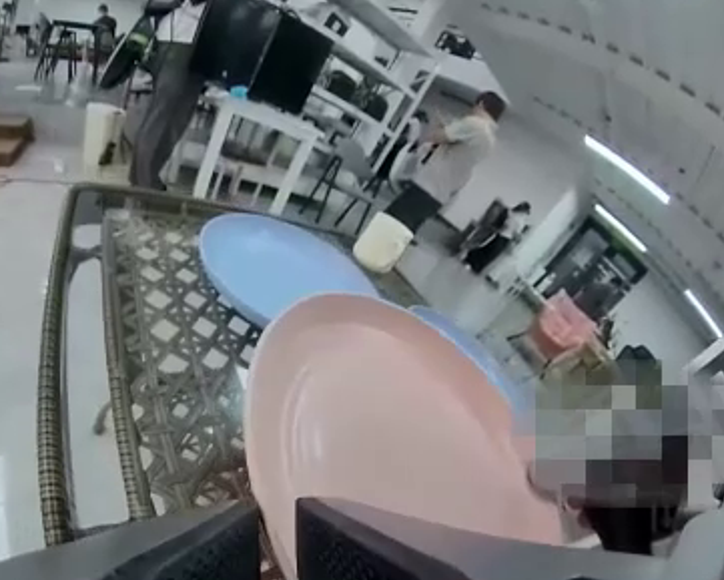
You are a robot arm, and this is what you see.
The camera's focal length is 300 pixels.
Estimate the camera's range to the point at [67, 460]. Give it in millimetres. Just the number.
101
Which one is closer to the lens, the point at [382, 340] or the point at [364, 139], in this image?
point at [382, 340]
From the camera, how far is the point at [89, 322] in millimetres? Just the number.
197
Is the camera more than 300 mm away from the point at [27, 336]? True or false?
True
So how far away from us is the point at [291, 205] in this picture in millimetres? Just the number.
2740
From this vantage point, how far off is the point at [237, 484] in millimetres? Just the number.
168
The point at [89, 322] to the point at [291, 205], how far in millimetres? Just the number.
2693
